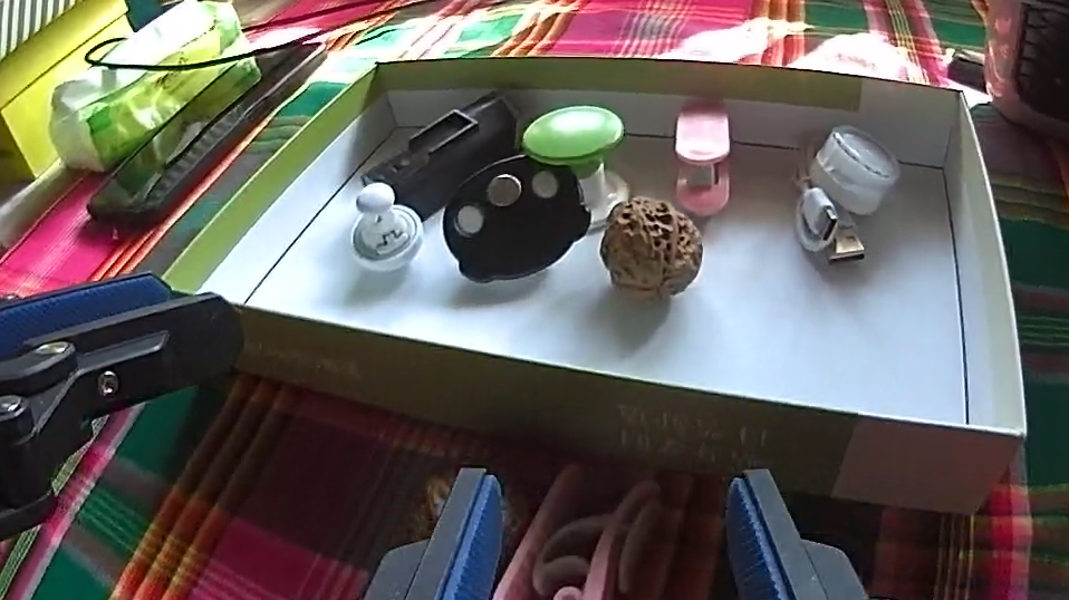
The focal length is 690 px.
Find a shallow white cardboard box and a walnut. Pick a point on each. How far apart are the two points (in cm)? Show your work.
Shallow white cardboard box: at (869, 379), depth ≈ 17.5 cm
Walnut: at (653, 249), depth ≈ 18.5 cm
Difference across the image ≈ 6.8 cm
Depth difference = 18.5 − 17.5 = 1.0 cm
Total distance = √(difference across the image² + depth difference²) = √(6.8² + 1.0²) = 6.9 cm
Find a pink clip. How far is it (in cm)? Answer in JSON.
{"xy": [702, 128], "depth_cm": 22.5}
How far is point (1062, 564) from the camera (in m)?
0.131
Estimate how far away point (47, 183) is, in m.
0.351
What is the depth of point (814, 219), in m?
0.203
